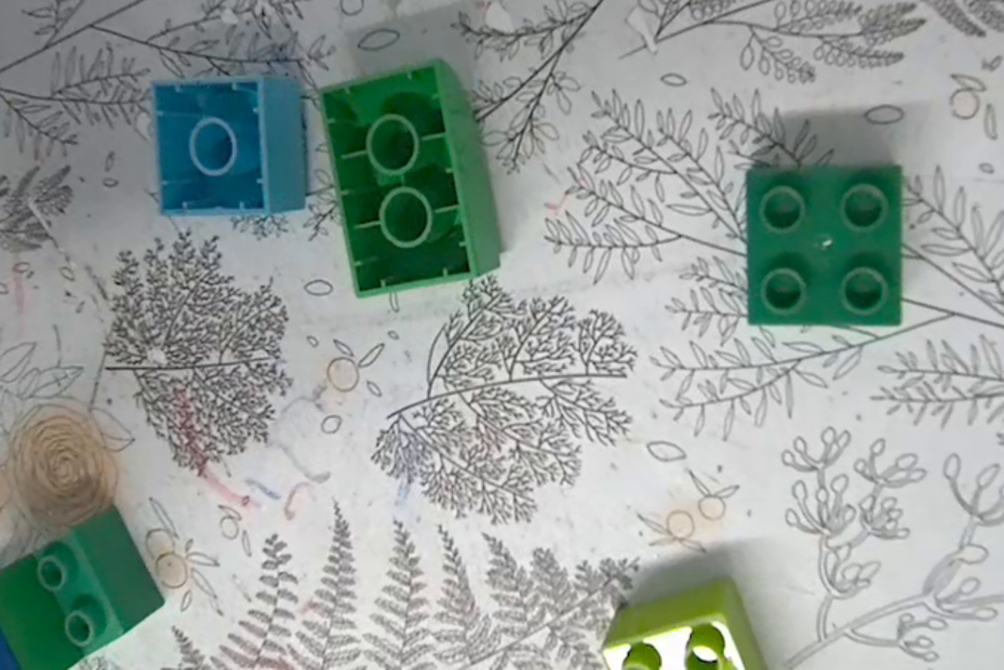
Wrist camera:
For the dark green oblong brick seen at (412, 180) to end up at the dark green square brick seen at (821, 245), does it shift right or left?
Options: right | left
right
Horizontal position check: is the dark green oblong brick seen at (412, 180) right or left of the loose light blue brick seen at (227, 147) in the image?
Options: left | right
right
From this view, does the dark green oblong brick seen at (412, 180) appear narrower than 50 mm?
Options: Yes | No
Yes
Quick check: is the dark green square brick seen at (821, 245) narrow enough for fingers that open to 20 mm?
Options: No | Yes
No
